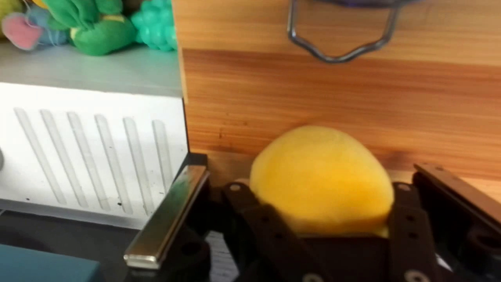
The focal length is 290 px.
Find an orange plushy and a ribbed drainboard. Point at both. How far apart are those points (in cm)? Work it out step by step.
Orange plushy: pixel (323, 180), depth ≈ 11.2 cm
Ribbed drainboard: pixel (98, 152), depth ≈ 18.5 cm
Offset across the image ≈ 12.7 cm
Depth offset = 18.5 - 11.2 = 7.3 cm
Straight-line distance = √(offset across the image² + depth offset²) = √(12.7² + 7.3²) = 14.6 cm
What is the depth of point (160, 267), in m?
0.081
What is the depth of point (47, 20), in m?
0.211
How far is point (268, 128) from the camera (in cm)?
15.2
